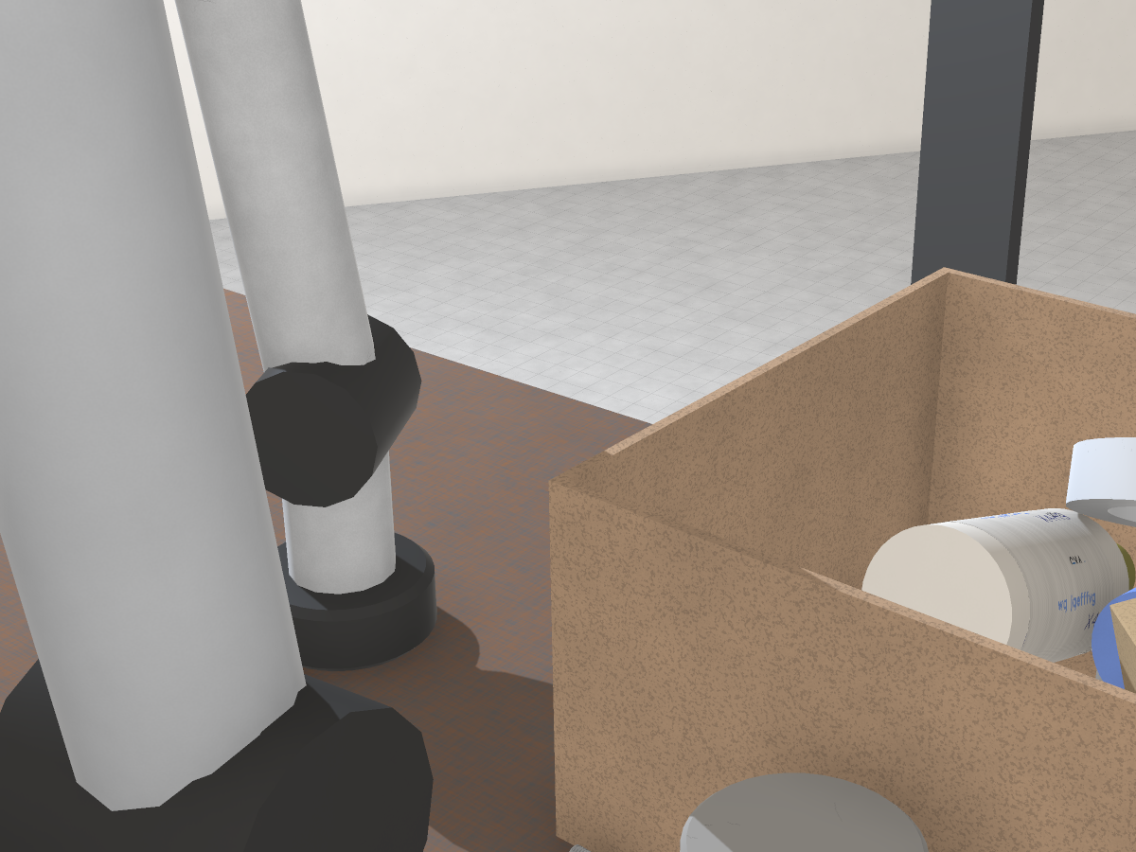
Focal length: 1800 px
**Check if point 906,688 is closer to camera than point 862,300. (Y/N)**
Y.

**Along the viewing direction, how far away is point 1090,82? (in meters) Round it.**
3.9 m from the camera.

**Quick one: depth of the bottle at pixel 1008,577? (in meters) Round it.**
Looks like 0.7 m.

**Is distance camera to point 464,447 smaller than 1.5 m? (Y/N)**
Y.

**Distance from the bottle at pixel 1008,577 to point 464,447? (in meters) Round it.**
Best guess: 0.5 m.

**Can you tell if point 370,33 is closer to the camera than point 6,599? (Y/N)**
N.

